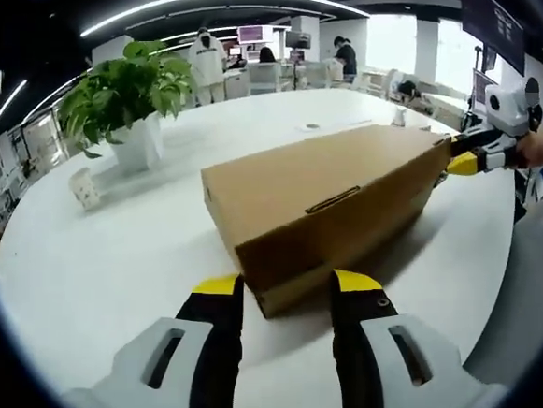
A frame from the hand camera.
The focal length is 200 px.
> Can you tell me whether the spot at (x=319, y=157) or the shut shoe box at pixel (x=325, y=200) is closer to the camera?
The shut shoe box at pixel (x=325, y=200).
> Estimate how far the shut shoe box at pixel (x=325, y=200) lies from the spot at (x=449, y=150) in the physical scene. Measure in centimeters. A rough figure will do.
22 centimeters.
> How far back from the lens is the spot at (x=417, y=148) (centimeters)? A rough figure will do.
15 centimeters.
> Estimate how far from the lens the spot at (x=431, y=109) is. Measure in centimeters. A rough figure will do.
274 centimeters.
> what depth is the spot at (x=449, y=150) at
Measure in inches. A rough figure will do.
7 inches.
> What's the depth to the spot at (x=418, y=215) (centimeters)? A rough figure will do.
25 centimeters.
